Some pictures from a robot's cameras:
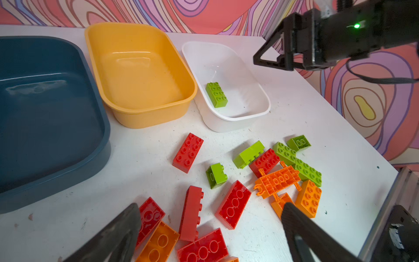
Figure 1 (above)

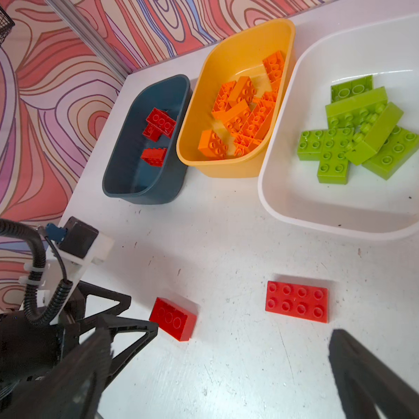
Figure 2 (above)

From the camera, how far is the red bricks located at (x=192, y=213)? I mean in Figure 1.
The distance between the camera and the red bricks located at (x=192, y=213) comes out to 0.204 m.
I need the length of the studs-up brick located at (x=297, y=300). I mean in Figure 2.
The span of the studs-up brick located at (x=297, y=300) along its longest direction is 0.064 m.
